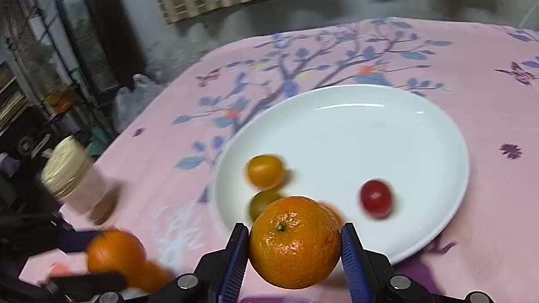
Is a leftward move in the image the correct choice for getting from the tomato at x=376, y=194 to the small orange fruit at x=294, y=238?

yes

Approaching the tomato at x=376, y=194 to sweep it over to the small orange fruit at x=294, y=238: come at it from the right or left, in camera terms?

right

